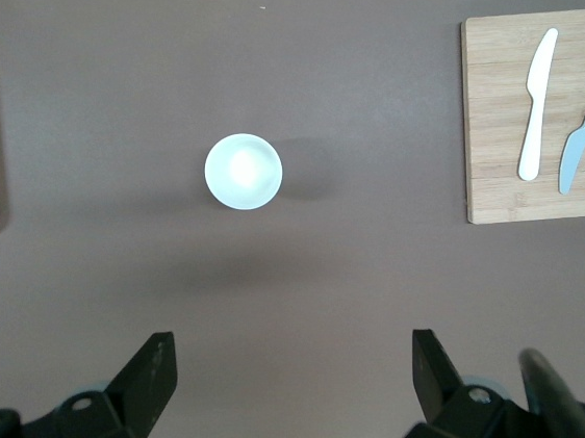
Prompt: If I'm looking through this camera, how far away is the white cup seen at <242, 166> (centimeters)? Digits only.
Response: 43.8

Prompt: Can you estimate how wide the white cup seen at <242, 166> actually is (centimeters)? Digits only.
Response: 7.6

